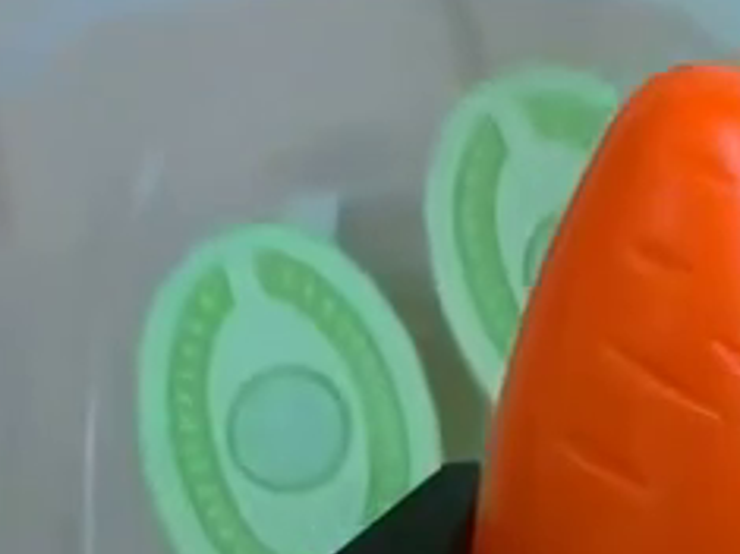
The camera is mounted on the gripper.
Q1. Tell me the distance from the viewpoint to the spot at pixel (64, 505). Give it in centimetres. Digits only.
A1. 22.1

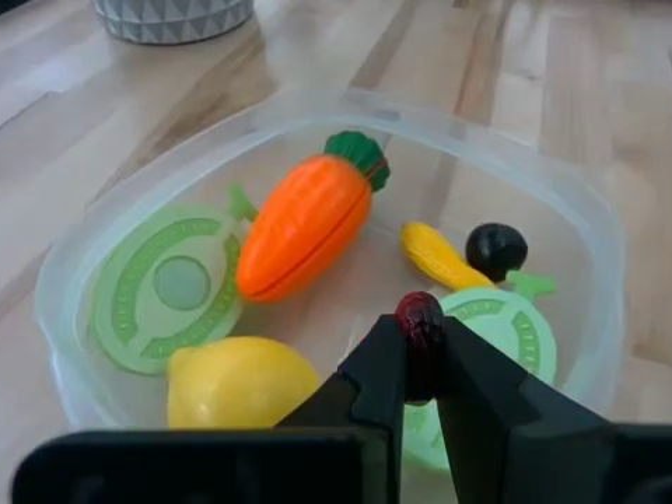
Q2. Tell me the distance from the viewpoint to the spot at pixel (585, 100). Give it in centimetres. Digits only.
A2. 34.1

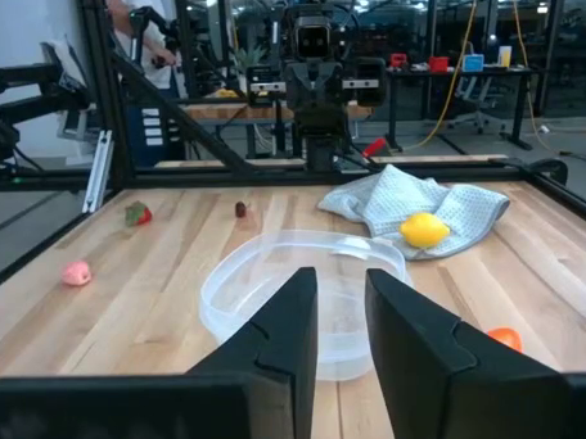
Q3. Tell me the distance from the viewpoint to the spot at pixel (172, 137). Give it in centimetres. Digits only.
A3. 192.5

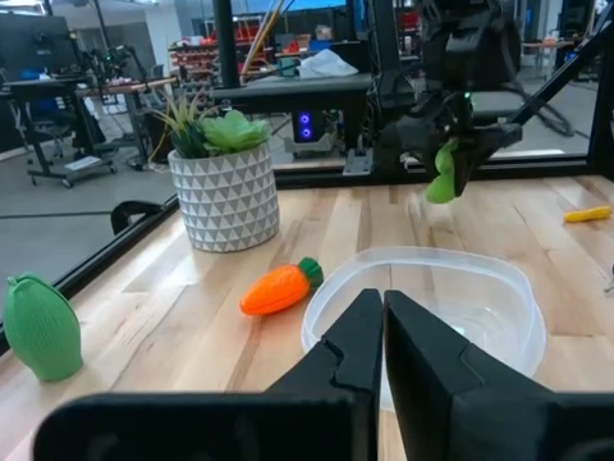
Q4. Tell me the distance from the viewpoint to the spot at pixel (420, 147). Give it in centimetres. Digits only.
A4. 52.6

